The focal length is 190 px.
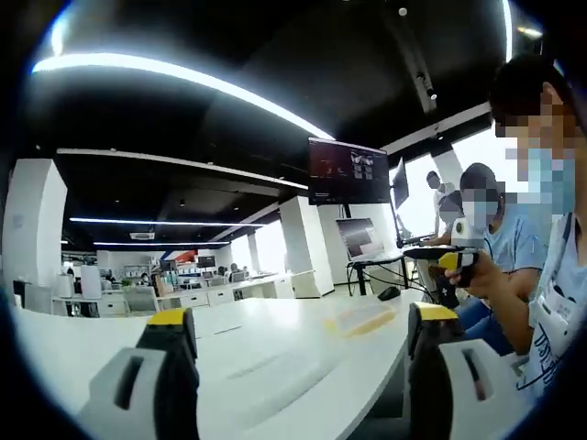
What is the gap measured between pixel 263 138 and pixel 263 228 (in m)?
3.517

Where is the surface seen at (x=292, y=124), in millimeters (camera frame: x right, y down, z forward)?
(-100, -1521, 2840)

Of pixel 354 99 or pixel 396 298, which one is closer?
pixel 396 298

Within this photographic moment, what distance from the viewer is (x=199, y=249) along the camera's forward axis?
6105 millimetres

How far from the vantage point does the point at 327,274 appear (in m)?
4.625

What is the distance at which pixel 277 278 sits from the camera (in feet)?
10.851

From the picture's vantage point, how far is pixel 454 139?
326.9 cm

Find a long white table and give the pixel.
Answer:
(266,353)

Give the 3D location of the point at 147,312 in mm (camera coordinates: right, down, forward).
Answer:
(-1683, 1037, 1465)

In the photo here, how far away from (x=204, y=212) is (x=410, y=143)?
5.610 m

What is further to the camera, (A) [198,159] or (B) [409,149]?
(B) [409,149]

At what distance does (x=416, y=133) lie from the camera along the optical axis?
3.200 metres

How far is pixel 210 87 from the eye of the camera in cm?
137.7

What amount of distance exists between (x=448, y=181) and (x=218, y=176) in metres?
5.165

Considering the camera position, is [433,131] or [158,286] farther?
[433,131]

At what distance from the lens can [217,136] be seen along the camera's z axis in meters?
2.678

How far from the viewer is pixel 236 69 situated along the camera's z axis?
1.633m

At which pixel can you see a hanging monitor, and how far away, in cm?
[348,171], 103.9 cm

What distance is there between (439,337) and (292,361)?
0.372m
